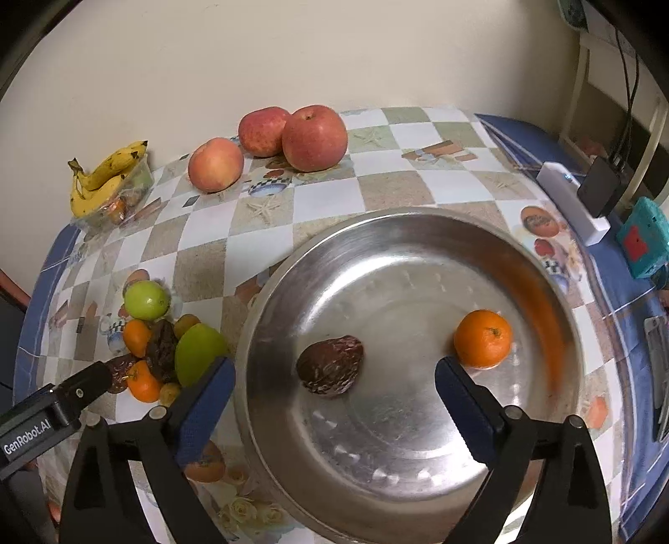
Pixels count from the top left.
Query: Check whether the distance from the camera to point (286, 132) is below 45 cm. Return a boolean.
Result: True
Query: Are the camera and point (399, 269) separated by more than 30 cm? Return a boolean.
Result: False
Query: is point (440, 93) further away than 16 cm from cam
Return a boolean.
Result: True
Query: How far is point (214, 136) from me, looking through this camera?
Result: About 34.6 cm.
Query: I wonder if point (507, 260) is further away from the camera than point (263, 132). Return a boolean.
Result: False
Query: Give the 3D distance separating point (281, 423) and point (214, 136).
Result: About 43.1 cm.
